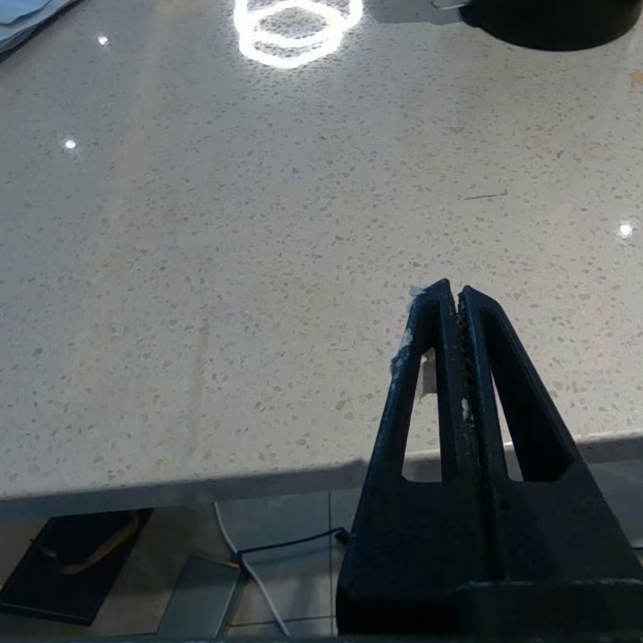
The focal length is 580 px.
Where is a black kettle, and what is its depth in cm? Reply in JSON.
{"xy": [554, 25], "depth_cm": 40.0}
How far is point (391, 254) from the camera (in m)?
0.32
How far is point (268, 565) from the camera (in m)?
1.04
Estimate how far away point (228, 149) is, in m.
0.36
